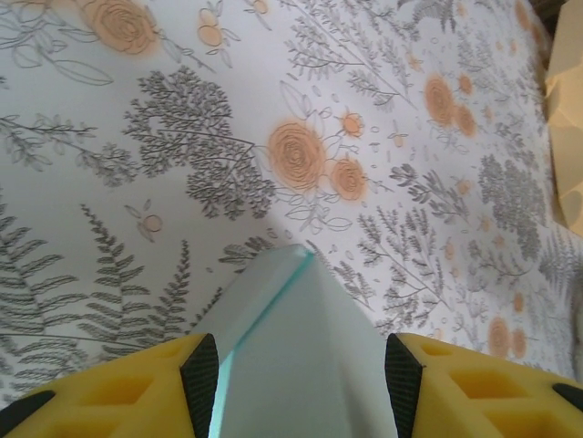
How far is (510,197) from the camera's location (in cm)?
36.8

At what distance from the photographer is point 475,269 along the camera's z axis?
0.311m

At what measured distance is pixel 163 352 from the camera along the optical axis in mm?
79

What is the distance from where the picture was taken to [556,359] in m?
0.388

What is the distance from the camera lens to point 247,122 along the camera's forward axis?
0.625 feet

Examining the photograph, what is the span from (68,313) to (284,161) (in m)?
0.126

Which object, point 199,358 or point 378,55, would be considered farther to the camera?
point 378,55

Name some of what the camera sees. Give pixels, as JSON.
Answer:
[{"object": "paper box", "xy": [314, 338]}]

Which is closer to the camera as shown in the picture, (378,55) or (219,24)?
(219,24)

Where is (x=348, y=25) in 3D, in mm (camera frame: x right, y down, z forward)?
(38, -137, 248)

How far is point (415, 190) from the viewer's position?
27.3 cm

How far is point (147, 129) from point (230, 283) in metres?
0.081

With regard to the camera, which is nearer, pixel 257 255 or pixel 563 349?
pixel 257 255

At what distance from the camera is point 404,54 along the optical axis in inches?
11.24

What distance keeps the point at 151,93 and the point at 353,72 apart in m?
0.143

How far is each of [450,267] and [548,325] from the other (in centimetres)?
19.8

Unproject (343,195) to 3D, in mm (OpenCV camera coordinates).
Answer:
(31, -15, 227)

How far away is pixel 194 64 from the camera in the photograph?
17.6 cm
